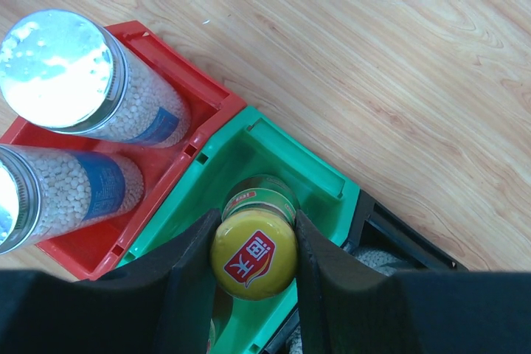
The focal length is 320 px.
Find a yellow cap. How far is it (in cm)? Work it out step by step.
Pixel: (254, 243)
Endpoints: (253, 209), (253, 299)
Apparent size = 299 - 209 = 90 px
Actual size ≈ 3.2 cm
Distance = focal length × actual size / apparent size = 320 × 3.2 / 90 = 11.4 cm
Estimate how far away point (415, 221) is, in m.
0.306
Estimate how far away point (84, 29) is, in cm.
14.8
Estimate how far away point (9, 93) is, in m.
0.149
